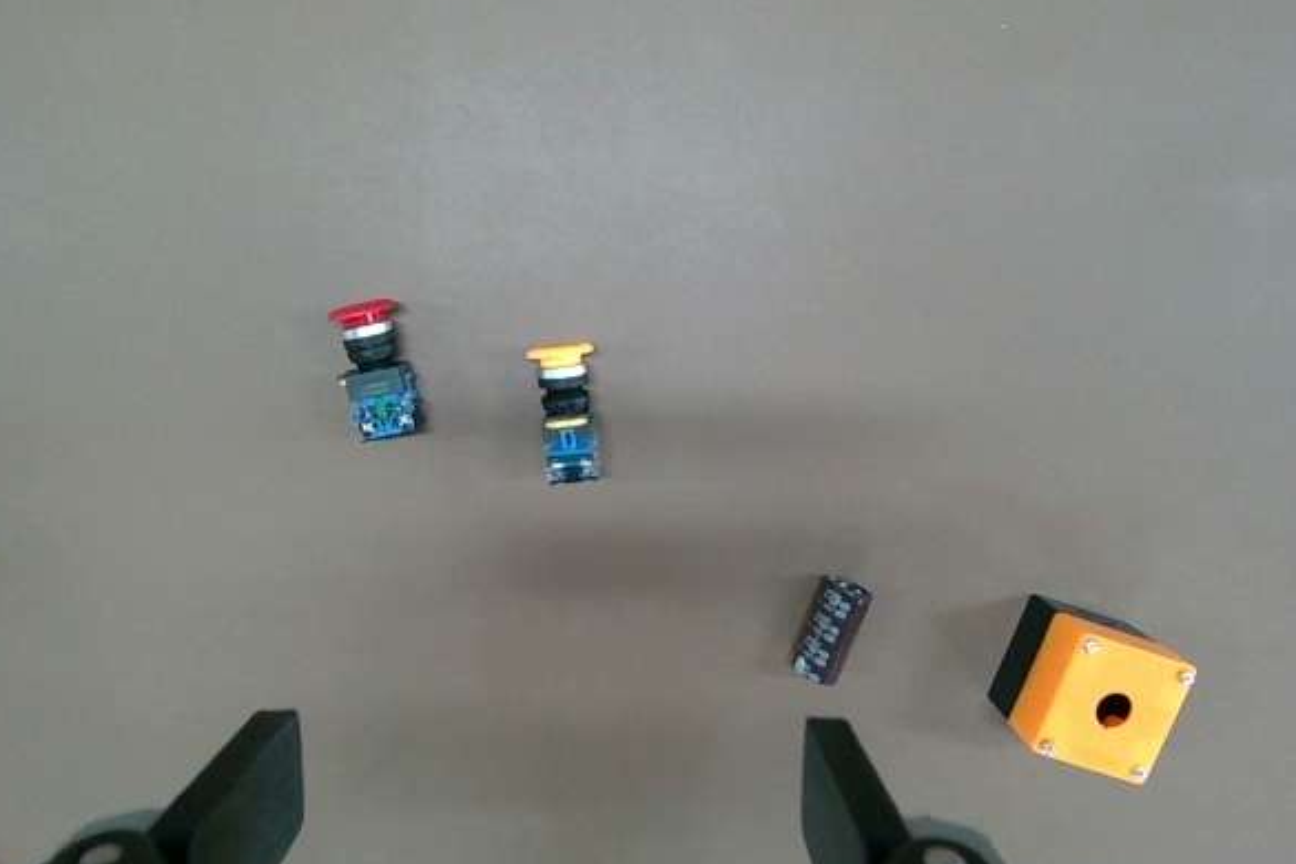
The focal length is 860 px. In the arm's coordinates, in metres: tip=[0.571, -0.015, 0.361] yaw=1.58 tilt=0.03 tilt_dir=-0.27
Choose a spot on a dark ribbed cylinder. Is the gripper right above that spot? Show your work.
Dark ribbed cylinder: pixel (834, 628)
Where the gripper would land: (597, 448)
Error right in the image ~ 0.142 m
Error up in the image ~ -0.113 m
Image right, in the arm's axes = (cos(yaw), sin(yaw)) = (cos(1.58), sin(1.58)) = (-0.009, 1.000)
Image up, in the arm's axes = (-sin(yaw), cos(yaw)) = (-1.000, -0.009)
Move = error right * image right + error up * image up = 0.142 * (-0.009, 1.000) + (-0.113) * (-1.000, -0.009) = (0.112, 0.143) m
Target = tip + move = (0.571, -0.015) + (0.112, 0.143) = (0.683, 0.128) m
Distance to move = sqrt(0.112**2 + 0.143**2) = 0.182 m
Lined up (within 0.02 m)? 0.182 >= 0.02, so no
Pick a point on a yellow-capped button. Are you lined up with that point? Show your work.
Yellow-capped button: pixel (566, 413)
Where the gripper would land: (597, 448)
Error right in the image ~ -0.017 m
Error up in the image ~ 0.019 m
Image right, in the arm's axes = (cos(yaw), sin(yaw)) = (cos(1.58), sin(1.58)) = (-0.009, 1.000)
Image up, in the arm's axes = (-sin(yaw), cos(yaw)) = (-1.000, -0.009)
Move = error right * image right + error up * image up = -0.017 * (-0.009, 1.000) + 0.019 * (-1.000, -0.009) = (-0.019, -0.017) m
Target = tip + move = (0.571, -0.015) + (-0.019, -0.017) = (0.552, -0.032) m
Distance to move = sqrt((-0.019)**2 + (-0.017)**2) = 0.025 m
Lined up (within 0.02 m)? 0.025 >= 0.02, so no
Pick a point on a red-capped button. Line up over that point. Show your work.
Red-capped button: pixel (371, 368)
Where the gripper would land: (597, 448)
Error right in the image ~ -0.130 m
Error up in the image ~ 0.046 m
Image right, in the arm's axes = (cos(yaw), sin(yaw)) = (cos(1.58), sin(1.58)) = (-0.009, 1.000)
Image up, in the arm's axes = (-sin(yaw), cos(yaw)) = (-1.000, -0.009)
Move = error right * image right + error up * image up = -0.130 * (-0.009, 1.000) + 0.046 * (-1.000, -0.009) = (-0.045, -0.130) m
Target = tip + move = (0.571, -0.015) + (-0.045, -0.130) = (0.526, -0.145) m
Distance to move = sqrt((-0.045)**2 + (-0.130)**2) = 0.138 m
Lined up before the move (within 0.02 m)? 0.138 >= 0.02, so no
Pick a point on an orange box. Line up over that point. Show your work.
Orange box: pixel (1091, 690)
Where the gripper would land: (597, 448)
Error right in the image ~ 0.282 m
Error up in the image ~ -0.140 m
Image right, in the arm's axes = (cos(yaw), sin(yaw)) = (cos(1.58), sin(1.58)) = (-0.009, 1.000)
Image up, in the arm's axes = (-sin(yaw), cos(yaw)) = (-1.000, -0.009)
Move = error right * image right + error up * image up = 0.282 * (-0.009, 1.000) + (-0.140) * (-1.000, -0.009) = (0.137, 0.283) m
Target = tip + move = (0.571, -0.015) + (0.137, 0.283) = (0.708, 0.268) m
Distance to move = sqrt(0.137**2 + 0.283**2) = 0.314 m
Lined up before the move (within 0.02 m)? 0.314 >= 0.02, so no
